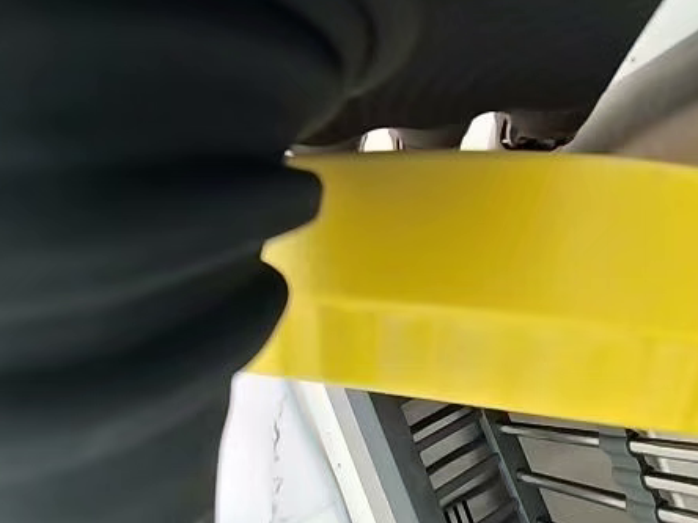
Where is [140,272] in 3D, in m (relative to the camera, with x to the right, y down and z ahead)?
(-0.025, 0.001, 0.059)

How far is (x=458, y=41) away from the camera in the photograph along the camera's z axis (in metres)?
0.076

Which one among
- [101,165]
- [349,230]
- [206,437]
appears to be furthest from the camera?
[349,230]

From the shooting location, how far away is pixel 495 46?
0.079 m

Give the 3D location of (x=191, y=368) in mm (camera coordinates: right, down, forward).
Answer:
(-21, 15, 68)

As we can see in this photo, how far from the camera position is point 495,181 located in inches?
3.81

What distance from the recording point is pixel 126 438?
0.065 m

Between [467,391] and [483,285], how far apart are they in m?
0.023

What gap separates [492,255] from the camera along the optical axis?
95 millimetres

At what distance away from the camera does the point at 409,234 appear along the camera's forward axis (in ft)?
0.327

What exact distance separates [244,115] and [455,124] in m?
0.062

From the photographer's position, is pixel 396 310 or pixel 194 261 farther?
pixel 396 310

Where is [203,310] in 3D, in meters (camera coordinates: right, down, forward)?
(-0.020, 0.007, 0.068)

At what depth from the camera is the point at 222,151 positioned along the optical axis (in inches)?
2.41

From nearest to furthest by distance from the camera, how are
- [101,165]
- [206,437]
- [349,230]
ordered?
[101,165]
[206,437]
[349,230]

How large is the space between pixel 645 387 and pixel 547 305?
0.024m

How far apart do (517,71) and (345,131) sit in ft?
0.110

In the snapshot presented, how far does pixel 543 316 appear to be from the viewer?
0.304ft

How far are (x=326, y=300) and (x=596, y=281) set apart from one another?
0.052 metres

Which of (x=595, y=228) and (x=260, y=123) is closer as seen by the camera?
(x=260, y=123)

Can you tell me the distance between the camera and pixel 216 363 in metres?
0.070
